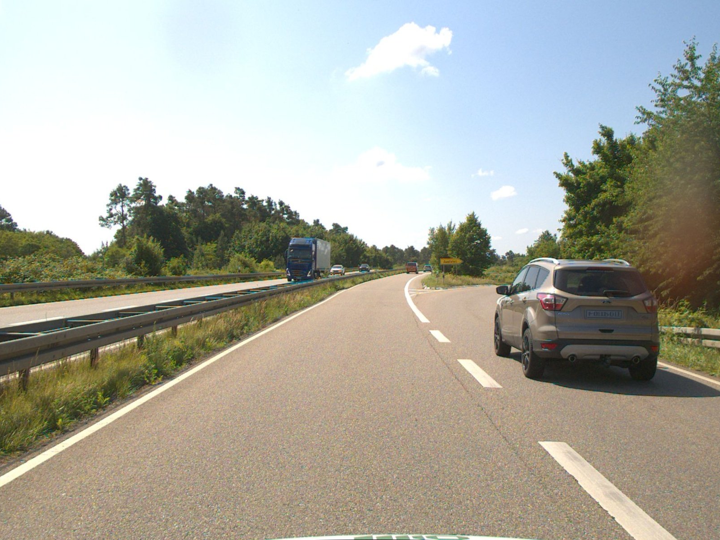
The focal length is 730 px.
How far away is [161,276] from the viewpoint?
45396 mm

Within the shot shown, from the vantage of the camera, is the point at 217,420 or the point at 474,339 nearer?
the point at 217,420

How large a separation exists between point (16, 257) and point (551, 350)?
28.3m

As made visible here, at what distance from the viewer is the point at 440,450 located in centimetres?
621

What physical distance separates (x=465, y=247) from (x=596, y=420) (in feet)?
217

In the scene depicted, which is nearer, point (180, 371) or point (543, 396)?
point (543, 396)

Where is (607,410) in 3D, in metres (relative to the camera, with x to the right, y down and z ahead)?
(2.75, 1.49, 8.03)

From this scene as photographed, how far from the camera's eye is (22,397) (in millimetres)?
7212

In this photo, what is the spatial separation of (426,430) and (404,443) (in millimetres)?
557

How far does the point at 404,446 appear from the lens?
6.38 m

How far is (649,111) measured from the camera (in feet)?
88.2

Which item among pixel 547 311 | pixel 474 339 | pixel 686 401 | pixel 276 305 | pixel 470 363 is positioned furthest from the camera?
pixel 276 305

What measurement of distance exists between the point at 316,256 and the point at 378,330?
5201 cm

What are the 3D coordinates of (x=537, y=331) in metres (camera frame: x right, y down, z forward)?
(2.49, 0.83, 10.17)

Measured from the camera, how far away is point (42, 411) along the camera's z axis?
688cm

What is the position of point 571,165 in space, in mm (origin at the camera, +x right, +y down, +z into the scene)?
(9778, -4612, 33442)

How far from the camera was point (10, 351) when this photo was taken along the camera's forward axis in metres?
6.85

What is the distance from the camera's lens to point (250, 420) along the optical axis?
291 inches

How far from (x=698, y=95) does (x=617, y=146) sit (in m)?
9.18

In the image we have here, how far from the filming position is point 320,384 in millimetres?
9620

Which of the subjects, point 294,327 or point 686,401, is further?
point 294,327

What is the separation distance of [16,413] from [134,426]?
107 centimetres

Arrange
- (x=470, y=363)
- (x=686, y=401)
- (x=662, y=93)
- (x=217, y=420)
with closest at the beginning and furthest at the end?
(x=217, y=420), (x=686, y=401), (x=470, y=363), (x=662, y=93)
